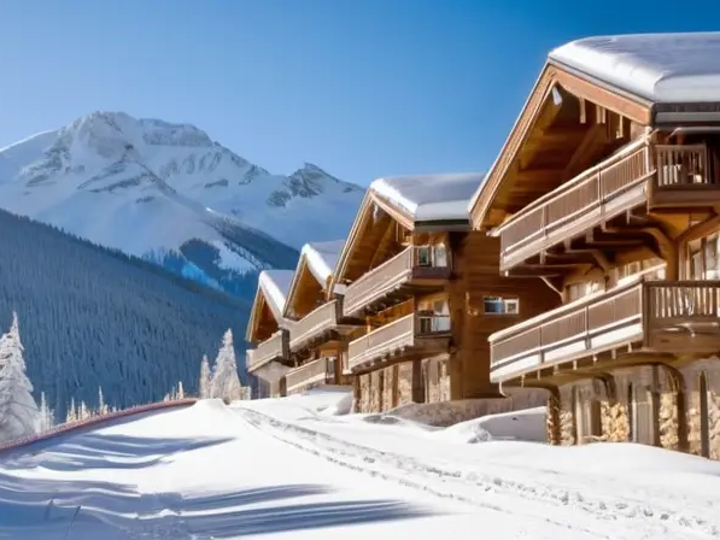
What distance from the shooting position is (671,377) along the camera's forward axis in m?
24.7

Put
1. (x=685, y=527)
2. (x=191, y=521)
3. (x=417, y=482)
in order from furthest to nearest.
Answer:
(x=417, y=482) → (x=191, y=521) → (x=685, y=527)

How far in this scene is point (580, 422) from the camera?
102 ft

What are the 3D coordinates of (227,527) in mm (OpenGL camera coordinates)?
(-1757, -3412, -16365)

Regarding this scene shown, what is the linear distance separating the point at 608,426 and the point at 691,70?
31.5ft

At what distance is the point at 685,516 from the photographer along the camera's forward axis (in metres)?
14.5

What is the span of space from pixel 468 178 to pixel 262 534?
30.3 meters

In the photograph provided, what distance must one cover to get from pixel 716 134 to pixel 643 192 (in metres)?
1.66

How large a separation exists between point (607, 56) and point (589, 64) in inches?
19.2

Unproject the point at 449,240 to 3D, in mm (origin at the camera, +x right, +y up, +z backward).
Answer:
(3083, 1022, -43030)

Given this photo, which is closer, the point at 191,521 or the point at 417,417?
the point at 191,521

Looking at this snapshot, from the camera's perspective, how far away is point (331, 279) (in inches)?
2330

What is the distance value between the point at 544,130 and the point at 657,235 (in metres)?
5.38

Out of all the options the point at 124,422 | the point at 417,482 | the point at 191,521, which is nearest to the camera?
the point at 191,521

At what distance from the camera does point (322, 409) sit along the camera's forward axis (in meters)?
57.4

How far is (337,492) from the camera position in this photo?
2055 centimetres

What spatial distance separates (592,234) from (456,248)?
1642 cm

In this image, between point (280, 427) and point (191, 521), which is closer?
point (191, 521)

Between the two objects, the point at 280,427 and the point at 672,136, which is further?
the point at 280,427

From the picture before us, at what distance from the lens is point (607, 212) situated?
2498cm

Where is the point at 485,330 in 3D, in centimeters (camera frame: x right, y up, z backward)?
(429, -209, -4264)

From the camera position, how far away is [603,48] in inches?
1009

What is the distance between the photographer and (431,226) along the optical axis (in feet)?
136
